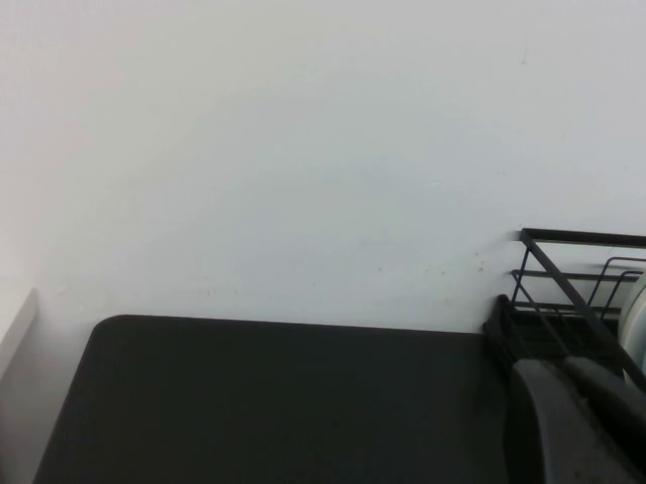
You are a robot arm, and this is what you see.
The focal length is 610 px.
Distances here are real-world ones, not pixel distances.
Next, the distance between pixel (x=565, y=85) and pixel (x=360, y=242). 26.2 cm
How far off is pixel (x=310, y=373) from whoever took this picture? 62.7 cm
Camera-to-pixel (x=360, y=242) range? 67.9 cm
Looking at this photo, what's the depth of pixel (x=595, y=83)? 61.4 cm
Quick one: depth of pixel (x=73, y=399)? 55.6 cm
What's the z-distance of pixel (x=565, y=85) from the camera? 61.2 cm
Need depth of pixel (x=334, y=33) from the camera. 56.7 cm
What's the distance from my viewpoint to pixel (x=194, y=178)? 62.5 cm
